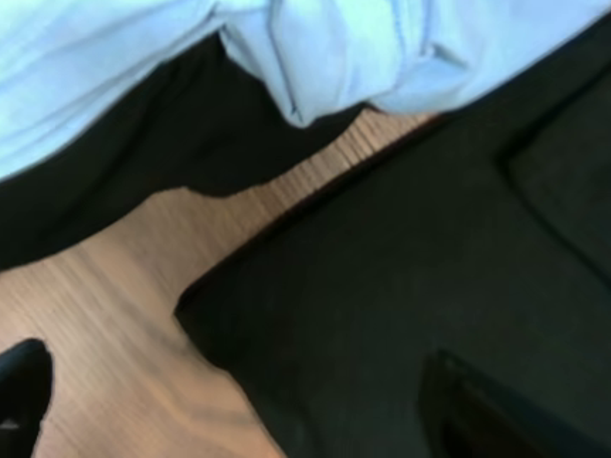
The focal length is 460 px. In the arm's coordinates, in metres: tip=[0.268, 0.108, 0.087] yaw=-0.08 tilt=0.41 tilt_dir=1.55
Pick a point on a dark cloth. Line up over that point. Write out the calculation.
Dark cloth: pixel (494, 247)
Going straight down, the gripper lands at: (242, 273)
Offset right in the picture ≈ 0.102 m
Offset up in the picture ≈ 0.012 m
Picture right, in the arm's axes = (cos(yaw), sin(yaw)) = (cos(-0.08), sin(-0.08)) = (0.997, -0.080)
Picture up, in the arm's axes = (-sin(yaw), cos(yaw)) = (0.080, 0.997)
Move = offset right * picture right + offset up * picture up = 0.102 * (0.997, -0.080) + 0.012 * (0.080, 0.997) = (0.103, 0.004) m
Target = tip + move = (0.268, 0.108) + (0.103, 0.004) = (0.371, 0.112) m
Distance to move = sqrt(0.103^2 + 0.004^2) = 0.103 m
Lined up before moving (within 0.02 m)? 0.103 >= 0.02, so no
